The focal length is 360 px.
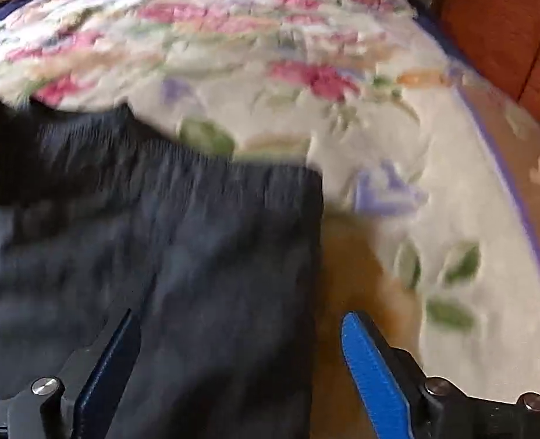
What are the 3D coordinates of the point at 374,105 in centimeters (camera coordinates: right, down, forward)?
(14.9, -16.1, 48.1)

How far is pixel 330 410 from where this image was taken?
0.200 meters

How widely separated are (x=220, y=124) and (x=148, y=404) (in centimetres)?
32.1

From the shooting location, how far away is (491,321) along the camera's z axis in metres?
0.251

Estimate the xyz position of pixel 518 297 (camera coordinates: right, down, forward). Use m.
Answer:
(0.222, 0.068, 0.260)

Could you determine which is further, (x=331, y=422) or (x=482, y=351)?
(x=482, y=351)

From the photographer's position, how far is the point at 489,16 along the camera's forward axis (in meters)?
0.790

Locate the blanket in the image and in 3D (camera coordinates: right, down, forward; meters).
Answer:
[361, 106], at (0.129, -0.157, 0.479)

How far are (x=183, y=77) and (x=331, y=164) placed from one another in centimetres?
26.3

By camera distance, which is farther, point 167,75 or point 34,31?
point 34,31

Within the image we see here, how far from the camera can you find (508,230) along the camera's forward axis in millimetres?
309

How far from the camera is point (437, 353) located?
0.236 meters

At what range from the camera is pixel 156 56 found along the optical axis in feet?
1.788

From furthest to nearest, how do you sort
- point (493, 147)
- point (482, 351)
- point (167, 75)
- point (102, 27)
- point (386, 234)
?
point (102, 27) > point (167, 75) > point (493, 147) > point (386, 234) > point (482, 351)

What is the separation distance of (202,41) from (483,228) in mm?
565

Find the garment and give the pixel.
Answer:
(81, 269)

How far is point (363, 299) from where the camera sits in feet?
0.866

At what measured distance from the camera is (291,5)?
0.900 metres

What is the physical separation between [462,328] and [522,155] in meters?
0.270
